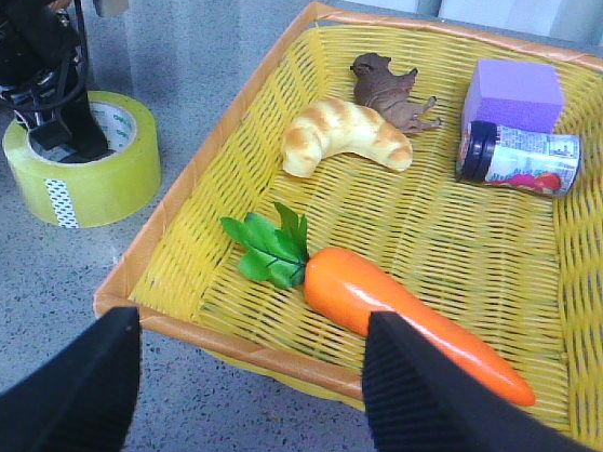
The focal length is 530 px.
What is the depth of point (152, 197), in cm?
42.2
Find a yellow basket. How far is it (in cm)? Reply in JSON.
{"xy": [506, 260], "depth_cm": 37.3}
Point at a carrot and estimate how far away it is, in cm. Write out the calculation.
Position in the image: (347, 287)
Edge pixels: (224, 218), (521, 376)
Apparent span = sqrt((521 - 224)^2 + (376 - 218)^2) = 336 px
Physical span: about 18.8 cm
Depth = focal length * physical span / apparent span = 530 * 18.8 / 336 = 29.7 cm
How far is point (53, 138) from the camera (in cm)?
39.4
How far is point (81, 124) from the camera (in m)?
0.41
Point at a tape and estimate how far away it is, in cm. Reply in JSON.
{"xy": [97, 193], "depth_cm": 37.6}
